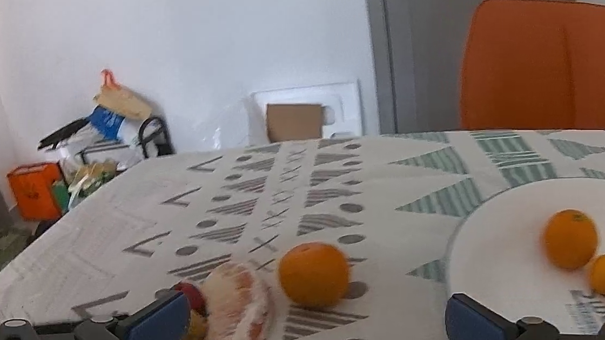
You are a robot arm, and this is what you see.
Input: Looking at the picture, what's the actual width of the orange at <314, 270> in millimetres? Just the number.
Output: 41
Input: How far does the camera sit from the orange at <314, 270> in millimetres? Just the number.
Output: 224
